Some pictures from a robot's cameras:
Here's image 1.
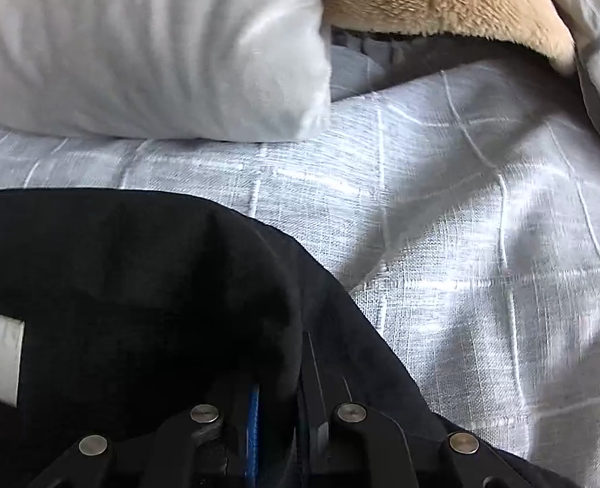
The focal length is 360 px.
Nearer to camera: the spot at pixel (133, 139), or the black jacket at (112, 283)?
the black jacket at (112, 283)
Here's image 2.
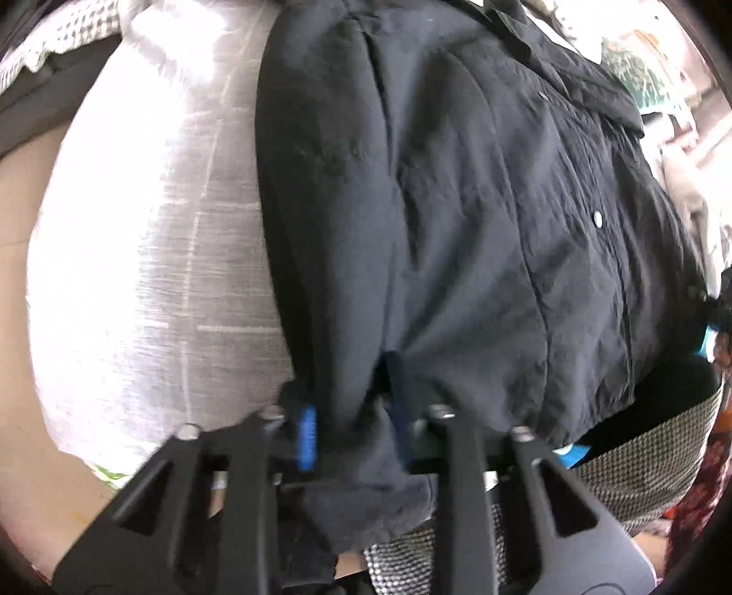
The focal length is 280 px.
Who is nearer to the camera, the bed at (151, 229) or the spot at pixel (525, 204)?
the bed at (151, 229)
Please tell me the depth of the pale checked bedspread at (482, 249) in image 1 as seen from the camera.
0.177m
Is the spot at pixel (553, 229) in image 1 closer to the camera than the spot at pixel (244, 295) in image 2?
no
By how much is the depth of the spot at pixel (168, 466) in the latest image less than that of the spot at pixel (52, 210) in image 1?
0.085m
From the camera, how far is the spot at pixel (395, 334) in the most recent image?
0.135m
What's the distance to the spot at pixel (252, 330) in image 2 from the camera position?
0.137m
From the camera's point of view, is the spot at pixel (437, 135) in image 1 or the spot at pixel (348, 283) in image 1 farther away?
the spot at pixel (437, 135) in image 1
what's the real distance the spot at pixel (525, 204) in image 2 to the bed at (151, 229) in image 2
0.244m
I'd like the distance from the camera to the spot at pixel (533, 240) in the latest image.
0.164m
